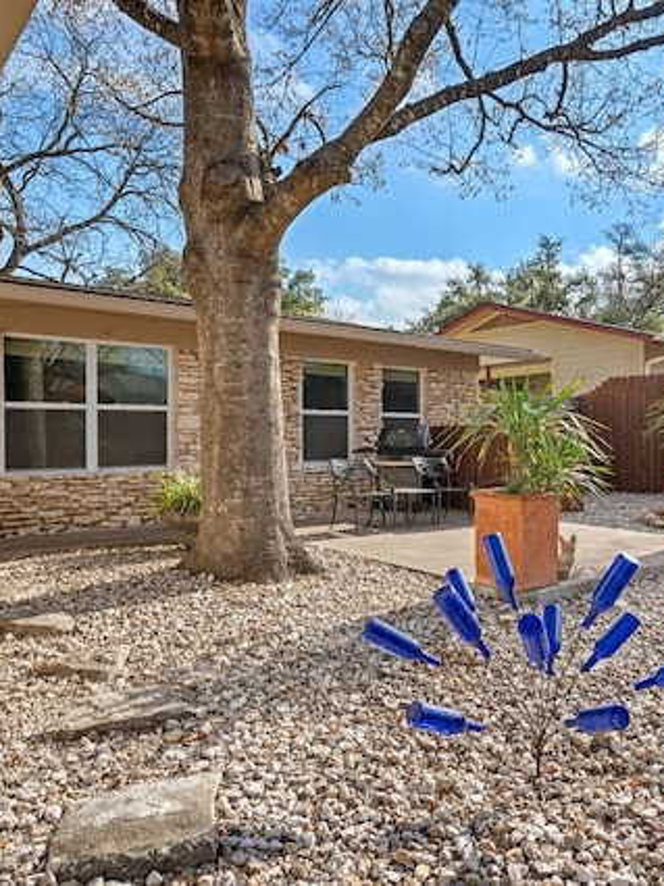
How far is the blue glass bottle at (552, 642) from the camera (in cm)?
216.3
